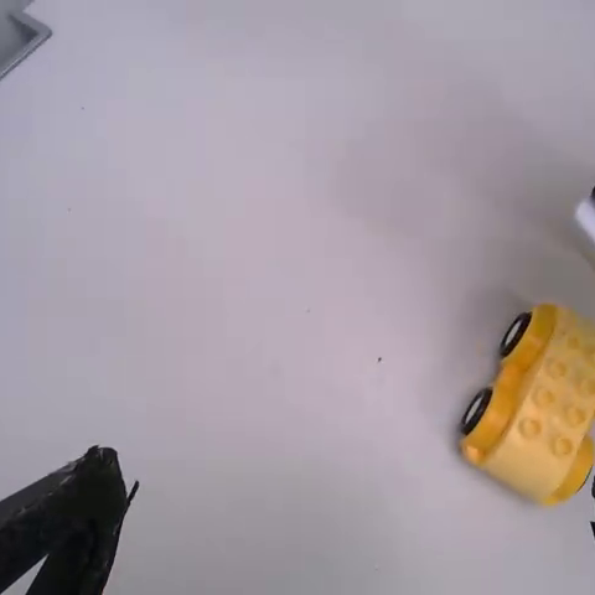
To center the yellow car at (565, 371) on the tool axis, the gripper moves 10.0 centimeters to the right and 5.9 centimeters down.
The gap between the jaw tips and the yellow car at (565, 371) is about 16.9 centimeters.
